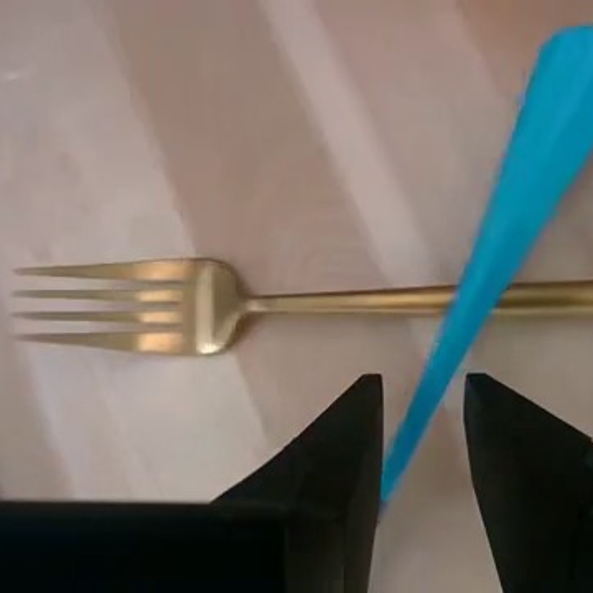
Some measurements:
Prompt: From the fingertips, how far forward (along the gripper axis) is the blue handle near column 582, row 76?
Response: 2.0 cm

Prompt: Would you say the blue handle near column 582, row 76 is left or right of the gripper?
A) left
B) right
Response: B

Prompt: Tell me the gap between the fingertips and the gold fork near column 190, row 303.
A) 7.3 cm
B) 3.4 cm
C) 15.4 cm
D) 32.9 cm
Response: A

